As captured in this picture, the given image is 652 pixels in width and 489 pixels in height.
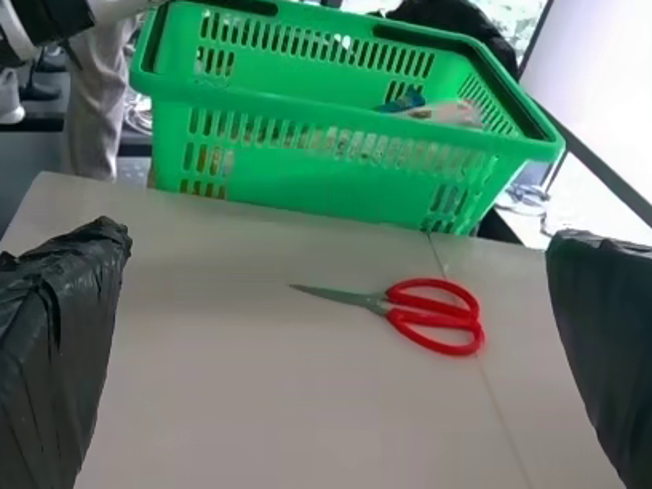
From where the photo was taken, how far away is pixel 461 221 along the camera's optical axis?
0.600m

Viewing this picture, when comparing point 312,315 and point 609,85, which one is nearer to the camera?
point 312,315

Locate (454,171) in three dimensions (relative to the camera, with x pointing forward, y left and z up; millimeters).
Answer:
(567, -113, 65)

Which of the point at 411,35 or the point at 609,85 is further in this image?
the point at 609,85

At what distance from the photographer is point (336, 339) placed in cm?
46.7

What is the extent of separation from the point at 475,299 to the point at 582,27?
0.863 meters

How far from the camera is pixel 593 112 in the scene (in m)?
1.106

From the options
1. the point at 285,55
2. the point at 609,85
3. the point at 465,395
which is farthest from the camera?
the point at 609,85

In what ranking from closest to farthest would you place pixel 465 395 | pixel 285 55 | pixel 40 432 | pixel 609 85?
1. pixel 40 432
2. pixel 465 395
3. pixel 285 55
4. pixel 609 85

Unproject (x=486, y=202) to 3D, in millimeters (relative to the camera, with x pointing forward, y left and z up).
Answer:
(589, -146, 39)

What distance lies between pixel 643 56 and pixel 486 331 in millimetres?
722

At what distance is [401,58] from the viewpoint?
76.0 cm

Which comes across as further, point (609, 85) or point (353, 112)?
point (609, 85)

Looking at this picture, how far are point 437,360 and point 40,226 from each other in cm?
32.0

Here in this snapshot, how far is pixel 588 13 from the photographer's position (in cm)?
116.1

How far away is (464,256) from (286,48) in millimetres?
335

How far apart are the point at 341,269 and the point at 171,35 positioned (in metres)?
0.373

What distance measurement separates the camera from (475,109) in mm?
673

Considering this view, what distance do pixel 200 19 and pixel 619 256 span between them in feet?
2.310

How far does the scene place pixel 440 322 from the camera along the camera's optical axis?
1.635ft

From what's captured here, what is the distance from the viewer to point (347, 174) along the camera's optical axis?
0.563 metres

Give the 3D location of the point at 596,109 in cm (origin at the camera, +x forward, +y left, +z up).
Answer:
(109.8, -45.9, 23.1)

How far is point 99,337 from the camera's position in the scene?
3.37 inches
